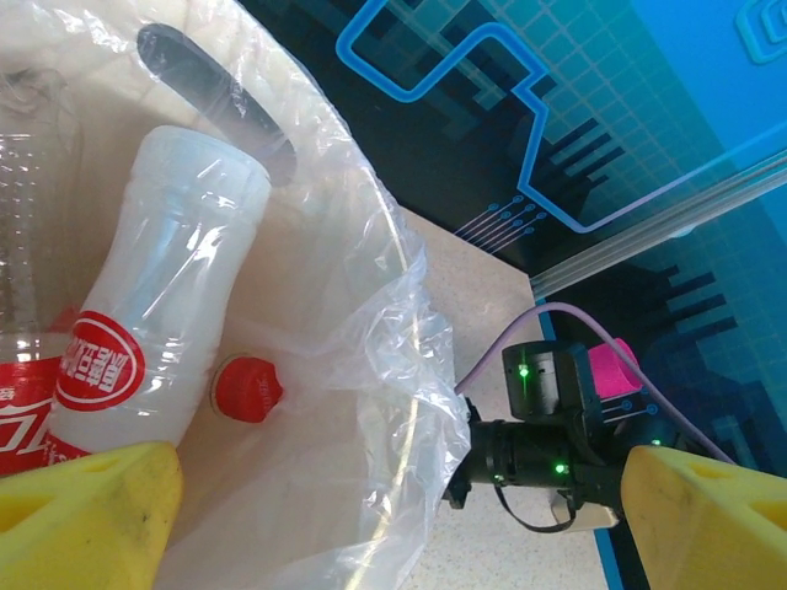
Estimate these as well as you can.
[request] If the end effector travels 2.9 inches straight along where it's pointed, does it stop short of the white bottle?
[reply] Yes
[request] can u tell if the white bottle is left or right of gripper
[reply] Left
